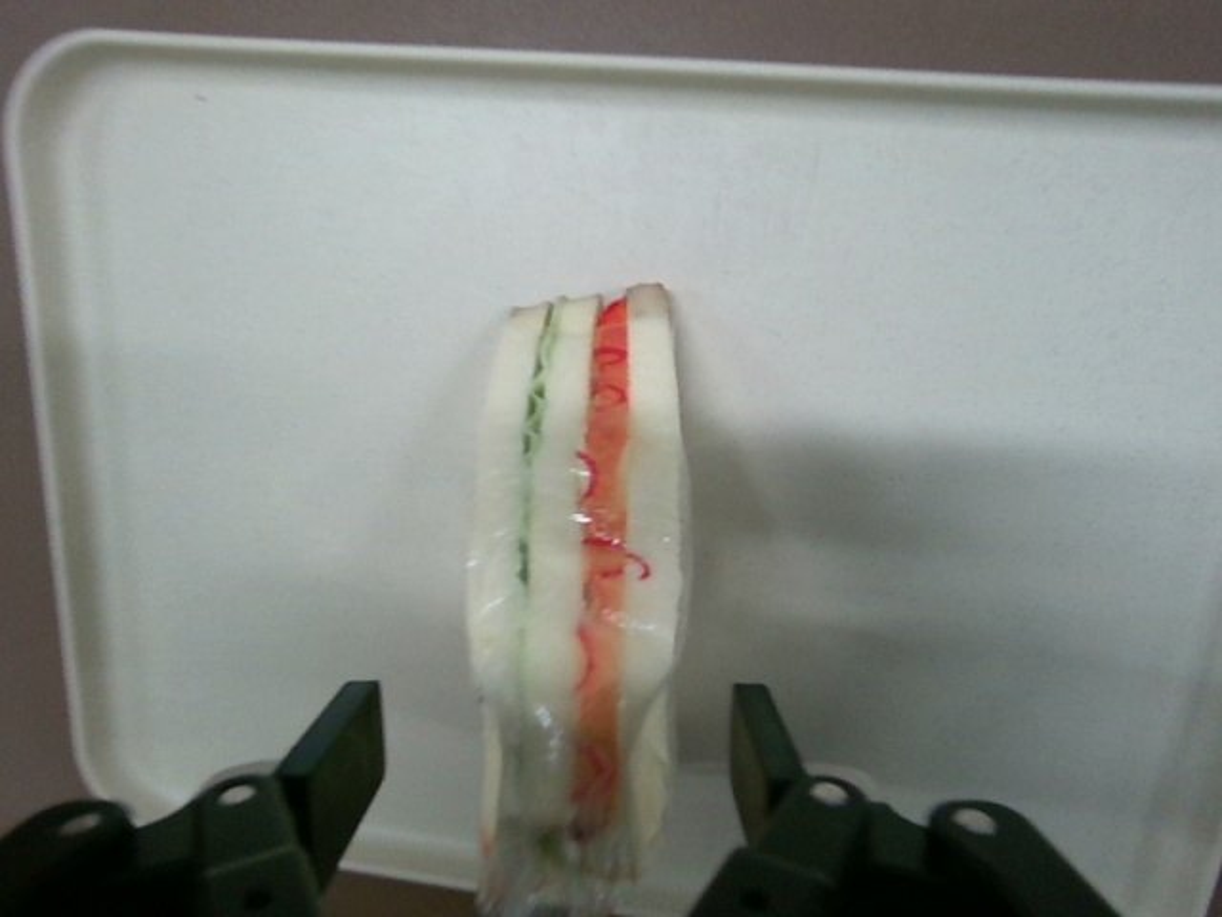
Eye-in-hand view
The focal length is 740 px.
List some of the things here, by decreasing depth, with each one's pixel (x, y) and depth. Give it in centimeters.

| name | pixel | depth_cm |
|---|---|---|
| white plastic tray | [951, 350] | 20.7 |
| wrapped sandwich | [575, 566] | 16.1 |

